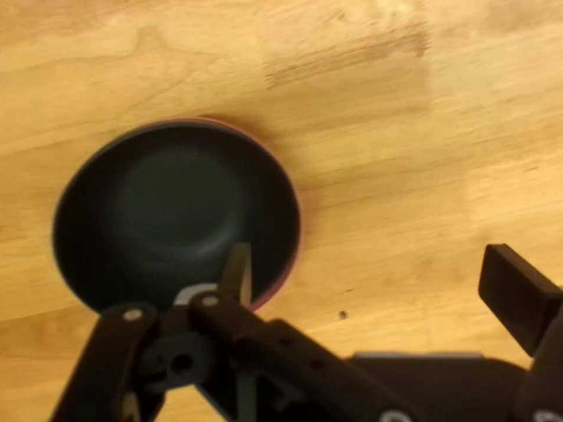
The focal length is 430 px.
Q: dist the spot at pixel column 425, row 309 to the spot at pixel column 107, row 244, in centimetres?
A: About 30.5 cm
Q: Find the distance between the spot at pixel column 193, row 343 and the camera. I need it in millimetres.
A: About 112 mm
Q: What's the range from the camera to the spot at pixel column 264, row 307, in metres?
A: About 0.421 m
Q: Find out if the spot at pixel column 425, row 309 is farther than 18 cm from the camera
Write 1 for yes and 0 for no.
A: 1
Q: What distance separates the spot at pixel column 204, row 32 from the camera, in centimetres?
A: About 34.7 cm
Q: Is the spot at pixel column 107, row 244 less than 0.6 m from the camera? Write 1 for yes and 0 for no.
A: 1
